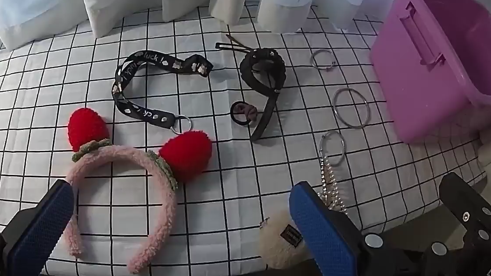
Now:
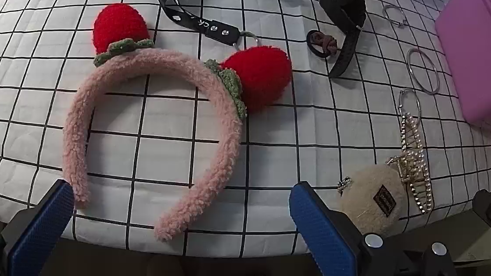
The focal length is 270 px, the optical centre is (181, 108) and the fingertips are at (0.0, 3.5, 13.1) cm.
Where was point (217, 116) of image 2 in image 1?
[159, 190]
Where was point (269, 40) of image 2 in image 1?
[199, 118]
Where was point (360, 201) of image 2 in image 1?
[270, 237]
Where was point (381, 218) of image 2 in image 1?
[289, 248]
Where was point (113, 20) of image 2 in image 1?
[81, 125]
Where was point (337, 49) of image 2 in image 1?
[258, 114]
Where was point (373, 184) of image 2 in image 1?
[280, 224]
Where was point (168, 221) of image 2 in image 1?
[134, 261]
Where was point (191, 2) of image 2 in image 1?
[138, 94]
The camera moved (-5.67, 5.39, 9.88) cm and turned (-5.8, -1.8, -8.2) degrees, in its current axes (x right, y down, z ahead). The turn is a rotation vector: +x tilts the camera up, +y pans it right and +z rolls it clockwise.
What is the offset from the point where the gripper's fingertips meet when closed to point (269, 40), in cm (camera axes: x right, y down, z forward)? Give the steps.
Same point in image 1: (199, 118)
Lens distortion: too large to triangulate
Estimated depth ≈ 27.1 cm
Right of the camera ≈ 9.3 cm
Down from the camera ≈ -7.2 cm
Offset = (right, down, depth) - fingertips = (9.3, -7.2, 27.1) - (0.0, 3.5, 13.1) = (9.3, -10.7, 14.0) cm
If I closed now, would that point be between the fingertips? no
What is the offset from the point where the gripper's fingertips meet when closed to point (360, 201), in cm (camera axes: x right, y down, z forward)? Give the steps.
Same point in image 1: (270, 237)
Lens distortion: too large to triangulate
Estimated depth ≈ 17.1 cm
Right of the camera ≈ 14.2 cm
Down from the camera ≈ 7.4 cm
Offset = (right, down, depth) - fingertips = (14.2, 7.4, 17.1) - (0.0, 3.5, 13.1) = (14.2, 3.9, 4.0) cm
If I closed now, would that point be between the fingertips? no
